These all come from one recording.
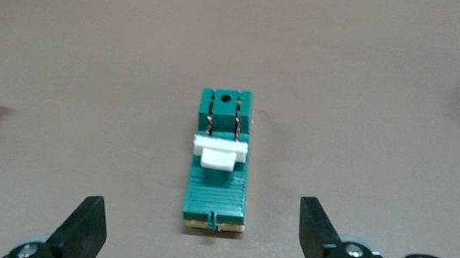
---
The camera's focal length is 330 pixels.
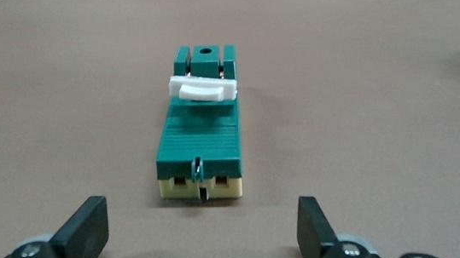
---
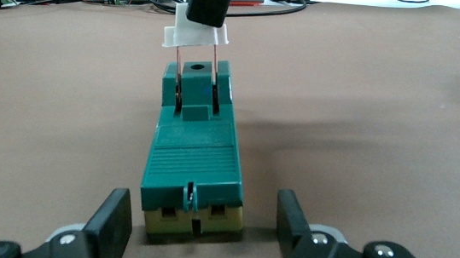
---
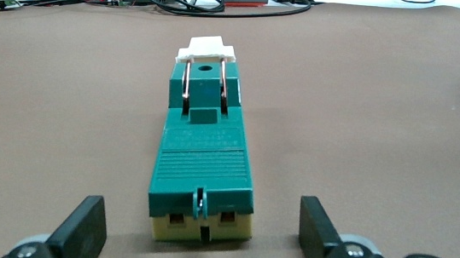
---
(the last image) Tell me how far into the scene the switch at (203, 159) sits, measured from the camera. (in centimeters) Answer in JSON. {"estimate_cm": 15.2}
